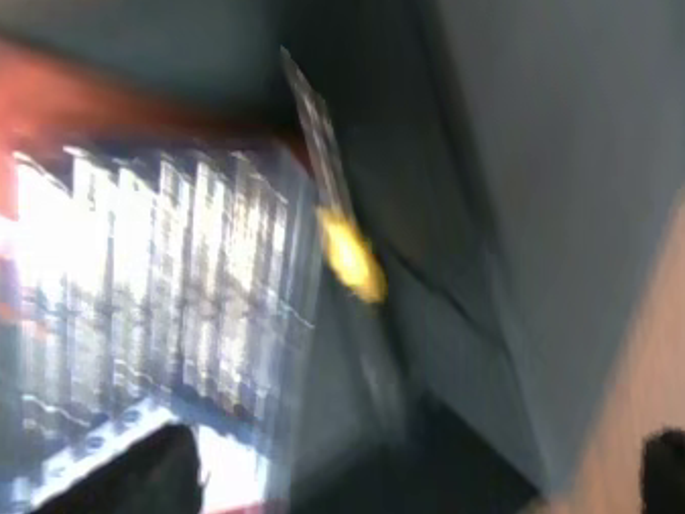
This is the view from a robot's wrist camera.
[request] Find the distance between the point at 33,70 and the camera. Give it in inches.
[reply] 6.6
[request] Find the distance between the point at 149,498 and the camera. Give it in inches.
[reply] 3.2
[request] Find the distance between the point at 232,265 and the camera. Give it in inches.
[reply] 7.3
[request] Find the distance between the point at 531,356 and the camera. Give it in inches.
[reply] 7.3
